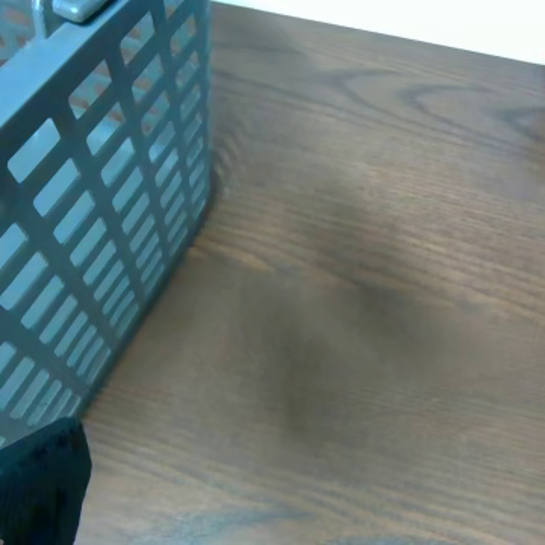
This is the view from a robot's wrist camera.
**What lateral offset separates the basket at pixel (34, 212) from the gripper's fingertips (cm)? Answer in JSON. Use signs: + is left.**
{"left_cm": 11.3}

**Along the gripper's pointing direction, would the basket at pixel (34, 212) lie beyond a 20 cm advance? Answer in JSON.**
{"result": false}

